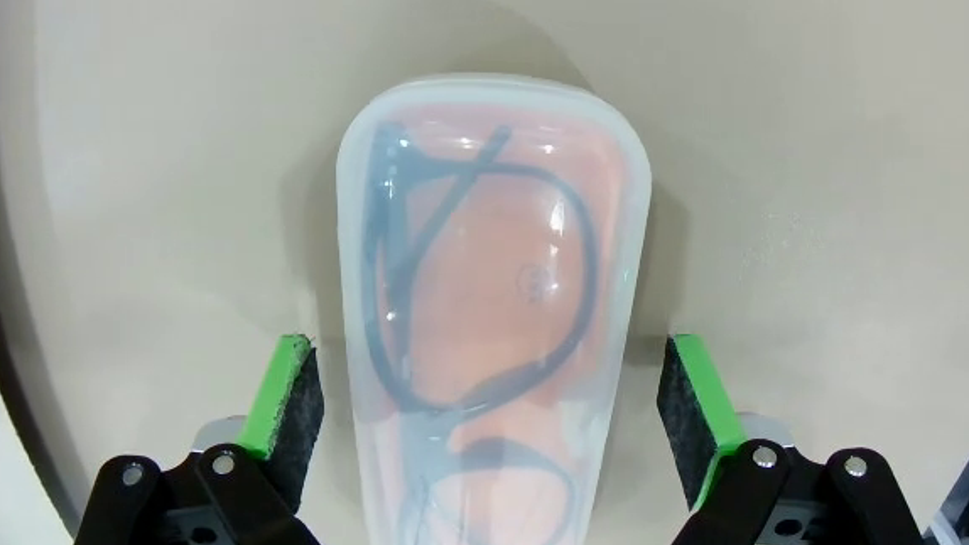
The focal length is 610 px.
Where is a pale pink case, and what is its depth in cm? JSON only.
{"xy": [493, 289], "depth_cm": 13.6}
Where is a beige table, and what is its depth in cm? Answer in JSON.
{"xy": [802, 34], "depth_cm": 12.8}
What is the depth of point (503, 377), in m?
0.142
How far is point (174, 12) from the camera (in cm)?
12.3
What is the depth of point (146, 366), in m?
0.160
